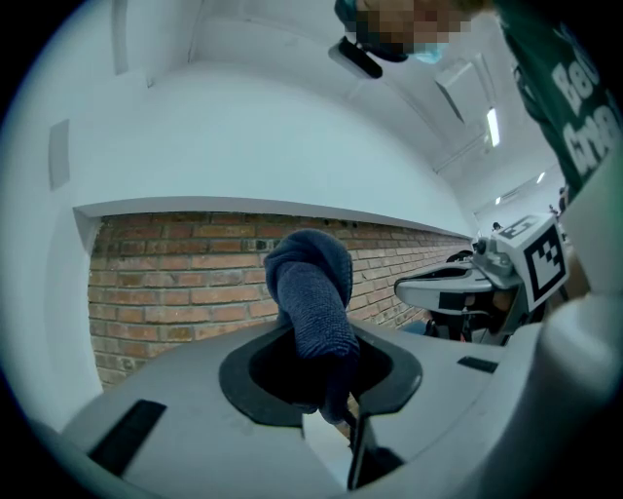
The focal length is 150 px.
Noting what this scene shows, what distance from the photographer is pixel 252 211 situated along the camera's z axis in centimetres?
49.7

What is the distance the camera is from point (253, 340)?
0.07m

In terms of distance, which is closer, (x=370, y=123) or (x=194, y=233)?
(x=194, y=233)

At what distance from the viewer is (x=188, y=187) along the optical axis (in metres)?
0.35

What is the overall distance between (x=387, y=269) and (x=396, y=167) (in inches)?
36.15

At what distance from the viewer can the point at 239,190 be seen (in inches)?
16.56

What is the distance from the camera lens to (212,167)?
0.40m

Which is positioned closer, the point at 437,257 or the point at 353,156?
the point at 353,156

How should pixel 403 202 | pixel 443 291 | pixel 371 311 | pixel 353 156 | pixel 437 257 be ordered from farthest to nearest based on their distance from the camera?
pixel 437 257 → pixel 403 202 → pixel 353 156 → pixel 371 311 → pixel 443 291

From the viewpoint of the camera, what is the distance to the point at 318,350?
6.6 cm

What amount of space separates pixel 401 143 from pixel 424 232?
1.28 meters

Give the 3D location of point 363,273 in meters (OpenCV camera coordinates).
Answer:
(0.251, 0.125, 0.715)

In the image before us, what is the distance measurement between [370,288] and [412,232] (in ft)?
2.39

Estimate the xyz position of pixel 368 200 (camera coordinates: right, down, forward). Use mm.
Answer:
(277, -246, 701)

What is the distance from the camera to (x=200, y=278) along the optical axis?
41.3cm

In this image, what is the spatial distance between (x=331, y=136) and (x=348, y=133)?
246mm

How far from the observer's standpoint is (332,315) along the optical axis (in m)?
0.08

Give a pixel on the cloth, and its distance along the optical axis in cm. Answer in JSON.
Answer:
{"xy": [311, 293], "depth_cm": 8.4}
